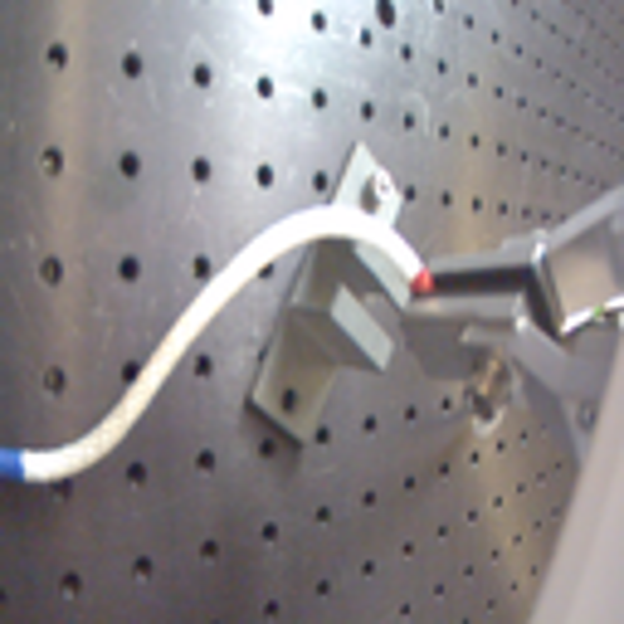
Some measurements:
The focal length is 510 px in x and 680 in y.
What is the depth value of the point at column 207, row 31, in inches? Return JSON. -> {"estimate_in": 6.4}
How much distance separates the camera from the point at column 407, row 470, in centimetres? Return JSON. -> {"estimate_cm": 22.7}
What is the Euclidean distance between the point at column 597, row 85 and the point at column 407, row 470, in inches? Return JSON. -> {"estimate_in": 11.4}
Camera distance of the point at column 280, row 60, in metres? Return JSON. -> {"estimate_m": 0.181}
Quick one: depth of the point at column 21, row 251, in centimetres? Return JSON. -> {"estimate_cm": 13.1}
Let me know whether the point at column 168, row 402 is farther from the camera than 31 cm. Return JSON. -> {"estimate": false}
